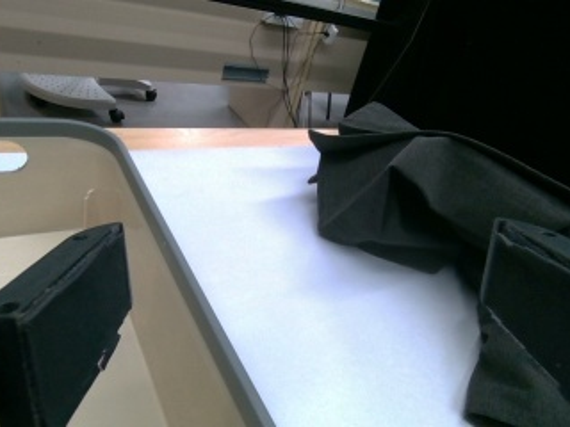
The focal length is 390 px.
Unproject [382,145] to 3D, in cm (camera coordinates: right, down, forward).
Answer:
(8.8, -6.3, 35.7)

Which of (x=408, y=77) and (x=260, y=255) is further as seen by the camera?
(x=408, y=77)

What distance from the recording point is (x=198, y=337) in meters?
0.157

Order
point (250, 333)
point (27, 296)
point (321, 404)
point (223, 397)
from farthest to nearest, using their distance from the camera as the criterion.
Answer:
1. point (250, 333)
2. point (321, 404)
3. point (223, 397)
4. point (27, 296)

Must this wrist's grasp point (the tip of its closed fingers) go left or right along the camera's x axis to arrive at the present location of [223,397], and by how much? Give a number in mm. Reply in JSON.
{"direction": "left", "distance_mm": 27}

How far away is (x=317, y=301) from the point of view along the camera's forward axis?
30.8cm

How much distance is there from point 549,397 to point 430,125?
5.180 ft

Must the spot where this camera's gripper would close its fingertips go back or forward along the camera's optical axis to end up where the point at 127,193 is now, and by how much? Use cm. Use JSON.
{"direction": "forward", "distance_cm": 12.0}

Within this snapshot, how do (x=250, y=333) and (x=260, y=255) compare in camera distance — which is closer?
(x=250, y=333)

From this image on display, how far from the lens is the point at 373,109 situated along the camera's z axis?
46.5 centimetres

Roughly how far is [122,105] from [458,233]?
1944mm

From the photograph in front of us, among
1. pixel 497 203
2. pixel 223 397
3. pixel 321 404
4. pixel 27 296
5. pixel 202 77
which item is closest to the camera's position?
pixel 27 296

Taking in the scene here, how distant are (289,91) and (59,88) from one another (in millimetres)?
1020

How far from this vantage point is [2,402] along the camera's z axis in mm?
59

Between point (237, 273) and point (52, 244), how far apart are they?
0.458 feet

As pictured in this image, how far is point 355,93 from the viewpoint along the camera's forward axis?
1656 mm

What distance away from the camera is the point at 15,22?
3.706ft

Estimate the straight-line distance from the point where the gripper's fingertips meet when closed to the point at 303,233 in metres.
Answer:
0.263

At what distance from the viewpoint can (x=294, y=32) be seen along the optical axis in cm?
159.6

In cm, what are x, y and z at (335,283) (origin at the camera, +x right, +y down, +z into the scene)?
(4.2, 6.0, 33.0)

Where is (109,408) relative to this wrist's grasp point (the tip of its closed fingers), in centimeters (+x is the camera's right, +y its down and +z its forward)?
(-9.7, 9.6, 8.5)

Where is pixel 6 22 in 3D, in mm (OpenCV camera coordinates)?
(-842, -579, 1118)

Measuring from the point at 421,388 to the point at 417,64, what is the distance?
151.4cm

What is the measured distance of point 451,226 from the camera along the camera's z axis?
32.6 centimetres

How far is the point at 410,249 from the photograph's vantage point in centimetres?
36.7

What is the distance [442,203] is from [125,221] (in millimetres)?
240

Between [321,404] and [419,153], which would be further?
[419,153]
